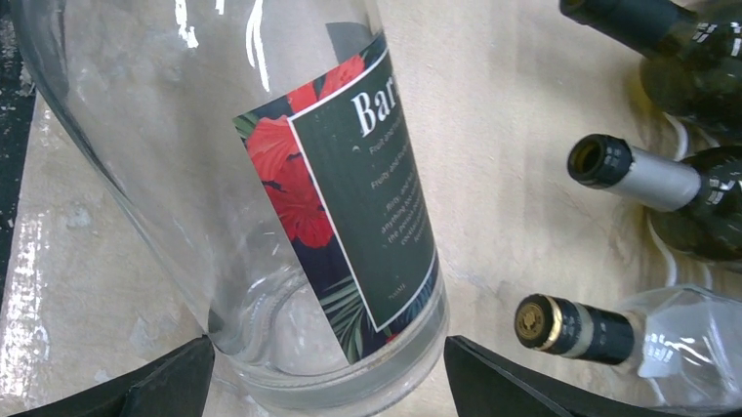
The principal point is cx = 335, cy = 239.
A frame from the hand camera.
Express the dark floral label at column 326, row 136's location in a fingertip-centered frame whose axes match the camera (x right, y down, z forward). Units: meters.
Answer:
[0.000, -0.059, -0.052]
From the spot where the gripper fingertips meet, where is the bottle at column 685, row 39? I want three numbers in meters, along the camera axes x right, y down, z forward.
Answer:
[0.206, -0.152, 0.097]
